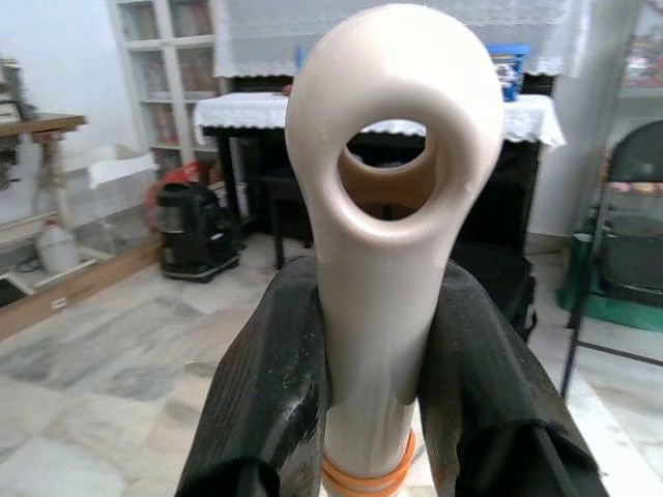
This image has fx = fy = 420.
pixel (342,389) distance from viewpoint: 77 millimeters
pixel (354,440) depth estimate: 86 millimeters
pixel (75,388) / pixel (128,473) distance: 363 millimeters
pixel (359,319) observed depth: 68 millimeters
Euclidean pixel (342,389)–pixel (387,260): 30 millimeters
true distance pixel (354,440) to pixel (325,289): 37 millimeters
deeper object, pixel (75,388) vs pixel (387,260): Pixel (75,388)
